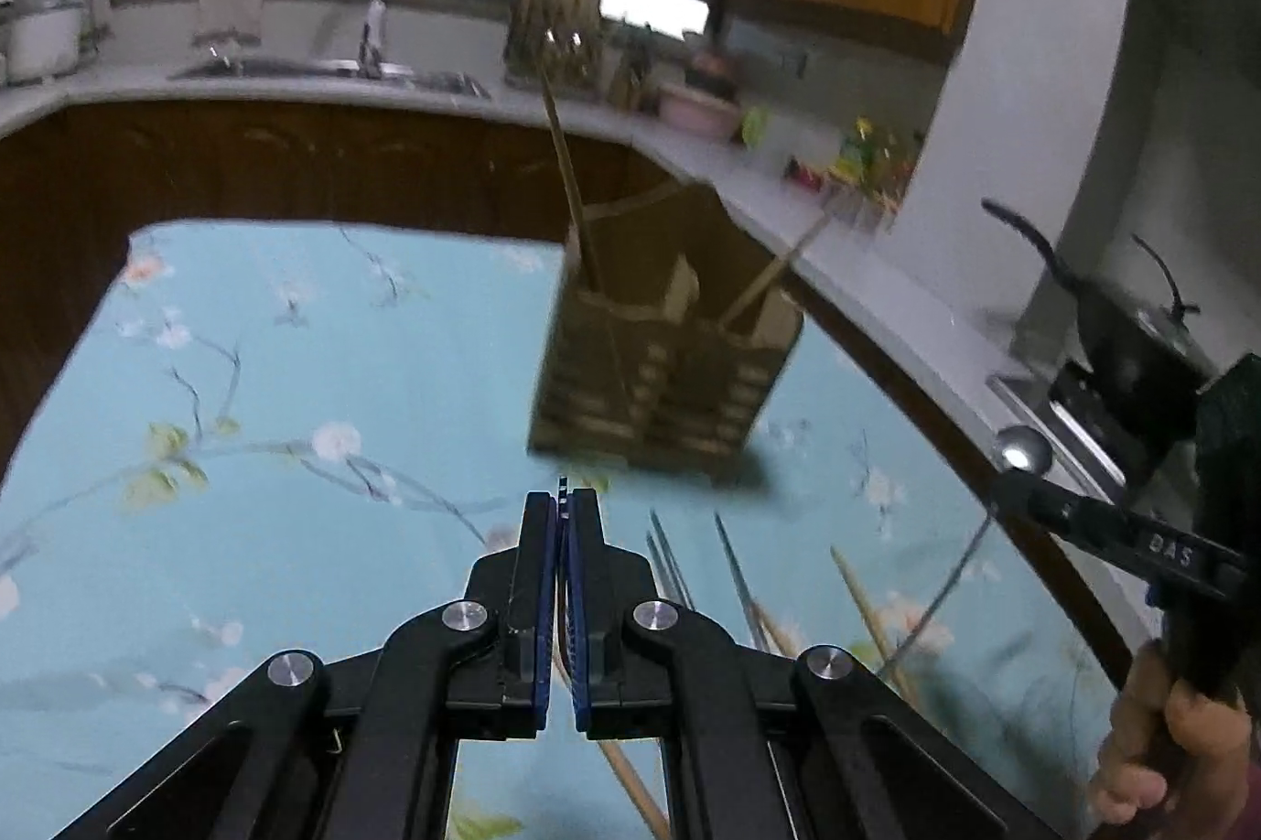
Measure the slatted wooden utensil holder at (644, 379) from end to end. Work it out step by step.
Actual span ≈ 18.8 cm
Opposite edges: (647, 465), (703, 185)
Span in pixels = √((703 − 647)² + (465 − 185)²) = 286 px
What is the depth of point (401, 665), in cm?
6.7
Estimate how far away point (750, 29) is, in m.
1.659
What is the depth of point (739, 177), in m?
1.162
